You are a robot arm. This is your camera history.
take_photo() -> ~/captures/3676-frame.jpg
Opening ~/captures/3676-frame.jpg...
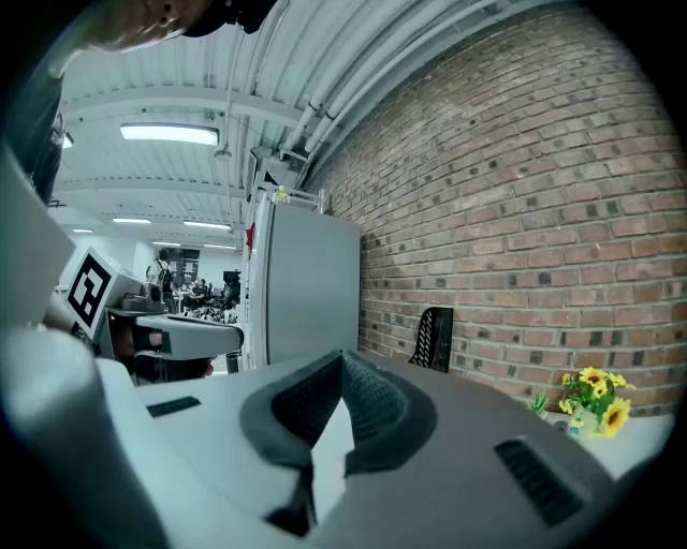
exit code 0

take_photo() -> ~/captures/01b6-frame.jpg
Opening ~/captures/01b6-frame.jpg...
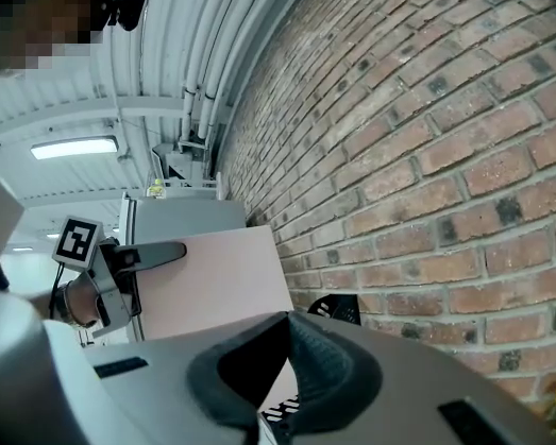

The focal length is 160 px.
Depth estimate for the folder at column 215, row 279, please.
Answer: Around 232 mm.
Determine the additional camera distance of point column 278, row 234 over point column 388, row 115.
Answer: Around 387 mm.
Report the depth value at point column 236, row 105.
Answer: Around 1269 mm.
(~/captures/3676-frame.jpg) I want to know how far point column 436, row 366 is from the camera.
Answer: Around 540 mm.
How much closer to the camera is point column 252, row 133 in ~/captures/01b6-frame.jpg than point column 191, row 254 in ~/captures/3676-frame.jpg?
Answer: 2236 mm.
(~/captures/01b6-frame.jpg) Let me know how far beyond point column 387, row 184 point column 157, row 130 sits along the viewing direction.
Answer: Around 1324 mm.
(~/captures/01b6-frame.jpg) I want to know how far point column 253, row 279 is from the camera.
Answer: Around 259 mm.
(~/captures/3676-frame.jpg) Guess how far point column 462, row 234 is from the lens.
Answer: Around 515 mm.
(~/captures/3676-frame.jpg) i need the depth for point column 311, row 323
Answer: Around 728 mm.
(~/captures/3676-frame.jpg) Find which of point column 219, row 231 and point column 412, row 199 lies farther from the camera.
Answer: Point column 219, row 231.
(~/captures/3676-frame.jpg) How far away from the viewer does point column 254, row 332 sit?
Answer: Around 577 mm.
